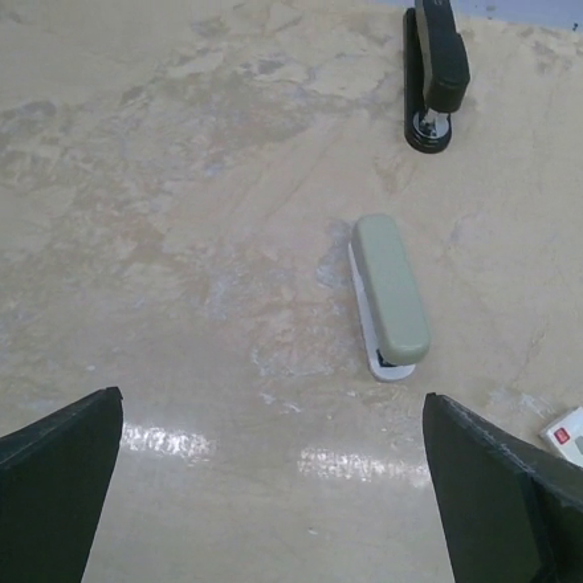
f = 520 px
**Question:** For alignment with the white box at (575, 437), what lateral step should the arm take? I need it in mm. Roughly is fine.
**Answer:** right: 179

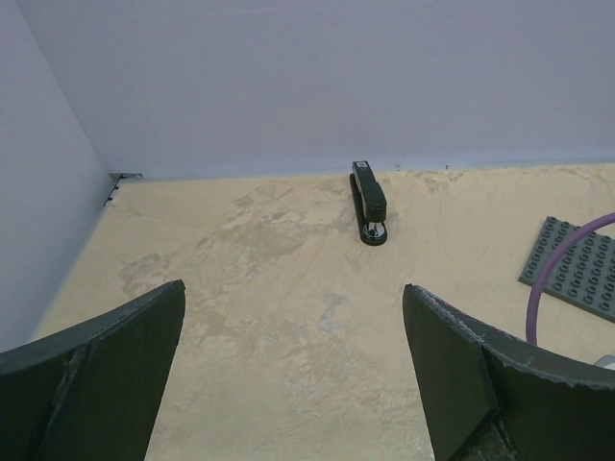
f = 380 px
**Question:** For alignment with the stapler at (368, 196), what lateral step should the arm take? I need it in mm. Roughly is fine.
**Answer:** right: 81

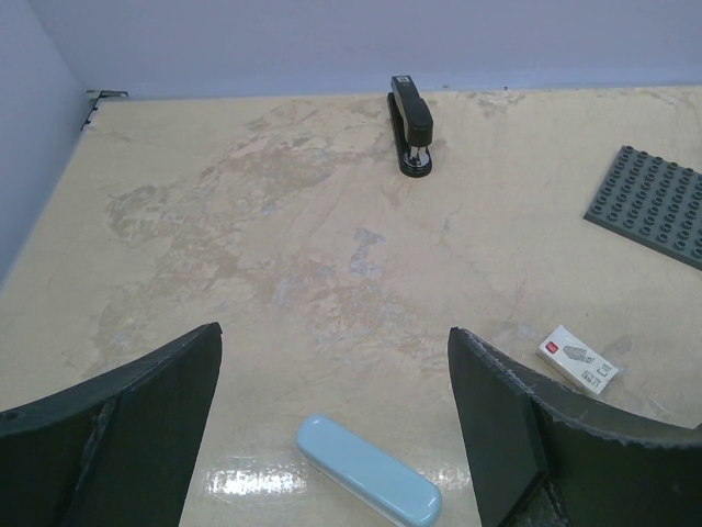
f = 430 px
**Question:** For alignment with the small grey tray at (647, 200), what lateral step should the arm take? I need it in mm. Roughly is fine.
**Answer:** right: 313

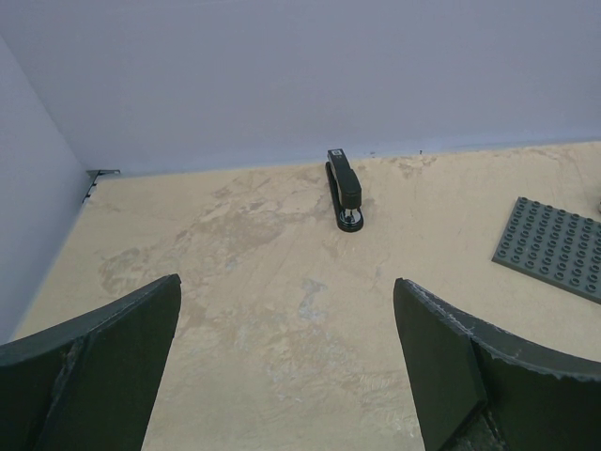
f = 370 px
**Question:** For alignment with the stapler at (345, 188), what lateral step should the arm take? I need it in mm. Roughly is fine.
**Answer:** right: 60

